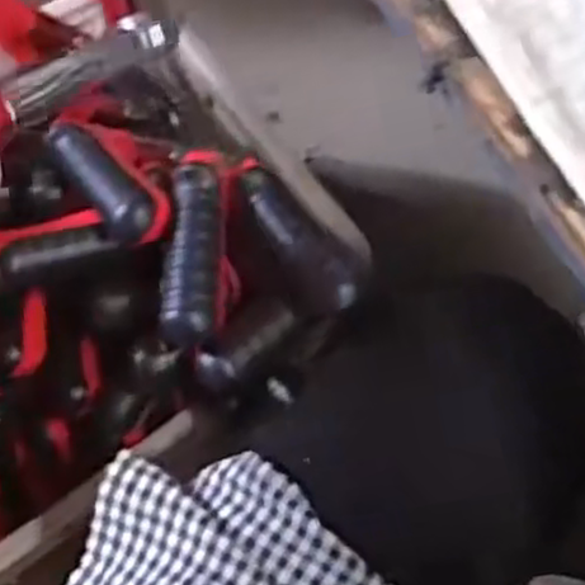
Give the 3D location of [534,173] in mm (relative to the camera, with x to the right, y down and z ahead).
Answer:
(110, -56, 426)

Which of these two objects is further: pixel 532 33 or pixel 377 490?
pixel 377 490

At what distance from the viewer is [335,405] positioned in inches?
22.74

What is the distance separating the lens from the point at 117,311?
601 millimetres

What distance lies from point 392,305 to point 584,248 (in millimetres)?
183

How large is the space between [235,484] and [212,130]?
42.0 centimetres

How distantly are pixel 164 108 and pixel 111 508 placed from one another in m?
0.421

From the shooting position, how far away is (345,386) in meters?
0.579

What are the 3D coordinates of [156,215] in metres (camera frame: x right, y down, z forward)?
(-0.080, -0.046, 0.530)

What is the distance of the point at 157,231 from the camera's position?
0.533 meters

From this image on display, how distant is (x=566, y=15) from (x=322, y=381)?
25.5 cm

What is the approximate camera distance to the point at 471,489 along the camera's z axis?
587 mm

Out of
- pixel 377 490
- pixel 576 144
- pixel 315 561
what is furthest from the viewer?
pixel 377 490

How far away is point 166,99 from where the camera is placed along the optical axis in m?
0.821

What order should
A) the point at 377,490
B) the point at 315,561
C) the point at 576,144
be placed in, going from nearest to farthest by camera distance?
1. the point at 576,144
2. the point at 315,561
3. the point at 377,490

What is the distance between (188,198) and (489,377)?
0.216m

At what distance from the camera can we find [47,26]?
70.1 centimetres

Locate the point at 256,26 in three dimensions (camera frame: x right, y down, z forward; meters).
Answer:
(-0.051, -0.391, 1.301)

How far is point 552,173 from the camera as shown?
0.421 m

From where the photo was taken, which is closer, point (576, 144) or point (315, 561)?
point (576, 144)

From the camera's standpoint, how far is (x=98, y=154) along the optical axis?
0.560m

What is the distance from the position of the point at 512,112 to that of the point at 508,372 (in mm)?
207
